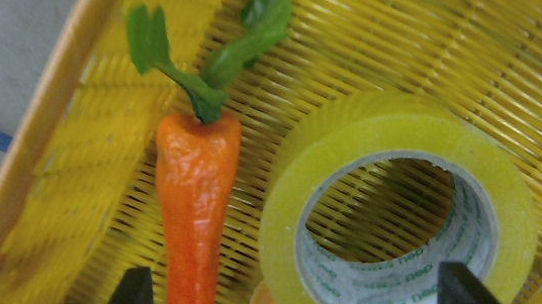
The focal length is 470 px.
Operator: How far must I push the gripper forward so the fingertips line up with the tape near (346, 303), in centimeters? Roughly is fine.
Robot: 4 centimeters.
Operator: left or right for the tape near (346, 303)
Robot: Right.
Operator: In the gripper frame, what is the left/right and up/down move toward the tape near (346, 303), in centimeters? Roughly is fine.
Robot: Right 3 centimeters / down 3 centimeters.
